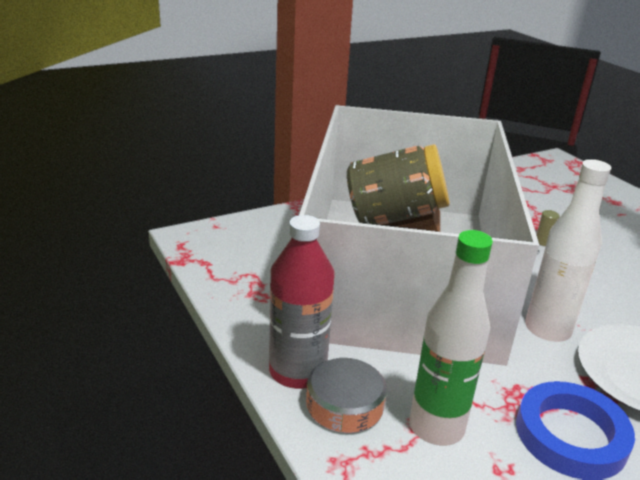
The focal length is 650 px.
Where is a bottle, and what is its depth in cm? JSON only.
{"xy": [300, 306], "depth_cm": 66.5}
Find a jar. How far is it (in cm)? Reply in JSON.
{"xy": [397, 185], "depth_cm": 75.9}
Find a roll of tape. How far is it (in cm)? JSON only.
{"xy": [564, 452], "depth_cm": 63.5}
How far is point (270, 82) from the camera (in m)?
4.716
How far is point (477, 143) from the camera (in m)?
1.031
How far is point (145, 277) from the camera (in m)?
2.532
